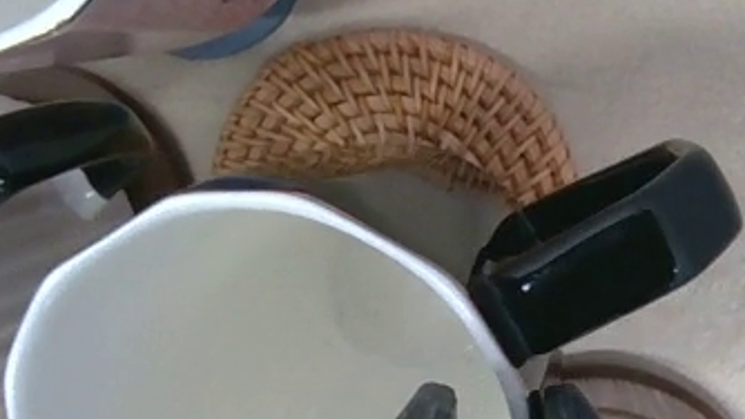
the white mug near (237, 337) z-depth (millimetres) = 188
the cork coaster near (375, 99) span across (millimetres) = 34
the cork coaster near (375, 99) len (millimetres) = 82
